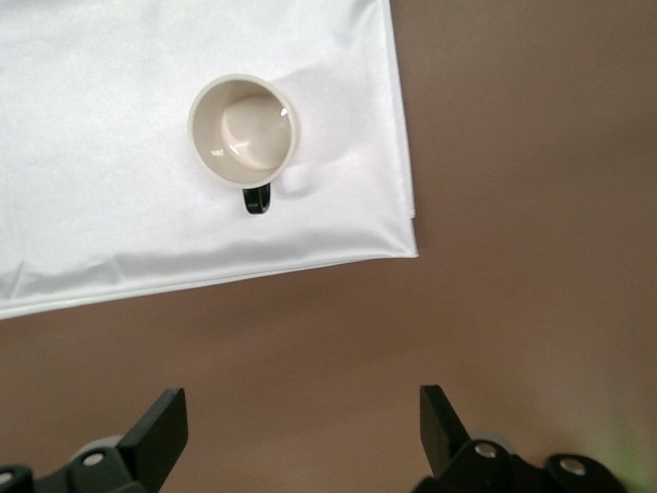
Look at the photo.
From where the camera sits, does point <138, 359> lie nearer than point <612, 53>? No
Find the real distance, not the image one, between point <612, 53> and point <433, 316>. 32.8 cm
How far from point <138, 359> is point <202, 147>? 30.9 cm
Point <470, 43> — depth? 39.2 cm
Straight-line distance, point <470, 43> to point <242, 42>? 22.8 cm
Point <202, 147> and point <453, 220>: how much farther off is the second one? 7.0 cm
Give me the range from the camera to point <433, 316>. 48.1 cm
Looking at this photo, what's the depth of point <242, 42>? 39.7 cm
